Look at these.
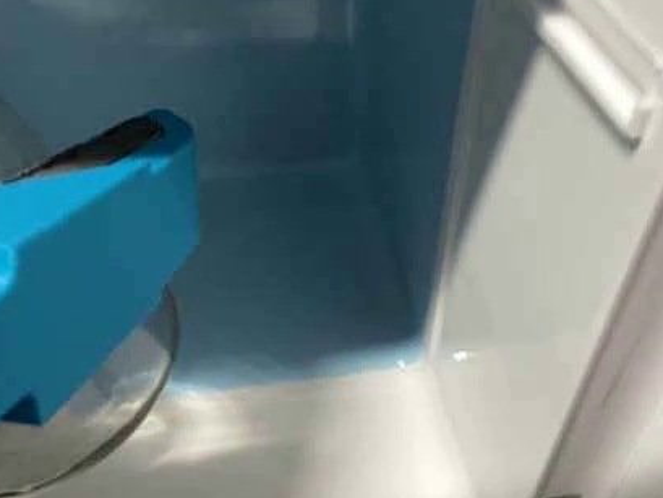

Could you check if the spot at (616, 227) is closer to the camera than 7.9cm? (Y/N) N
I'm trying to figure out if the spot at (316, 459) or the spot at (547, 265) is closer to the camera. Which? spot at (547, 265)
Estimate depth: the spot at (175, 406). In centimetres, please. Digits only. 23.2
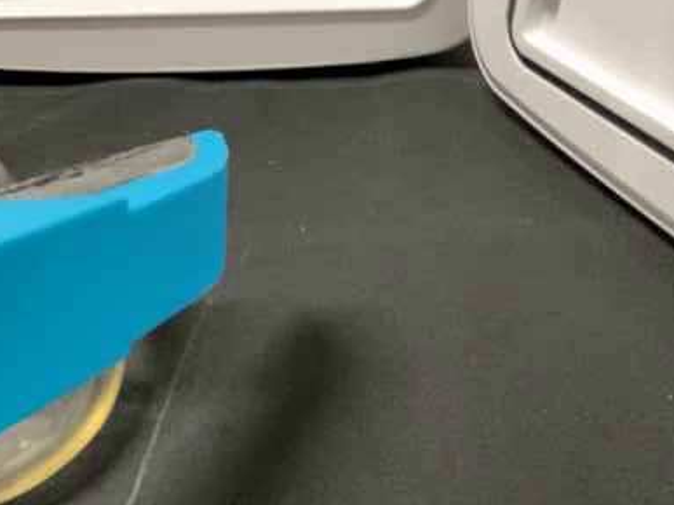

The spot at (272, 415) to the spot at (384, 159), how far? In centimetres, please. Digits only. 12.6
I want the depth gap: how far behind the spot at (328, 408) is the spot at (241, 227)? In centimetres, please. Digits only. 5.5
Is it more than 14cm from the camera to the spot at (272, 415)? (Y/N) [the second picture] Y
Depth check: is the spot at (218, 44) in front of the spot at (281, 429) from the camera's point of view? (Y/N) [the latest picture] N
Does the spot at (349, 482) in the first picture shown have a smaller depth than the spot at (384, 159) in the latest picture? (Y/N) Y
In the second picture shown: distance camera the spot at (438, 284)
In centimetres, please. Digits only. 25.4
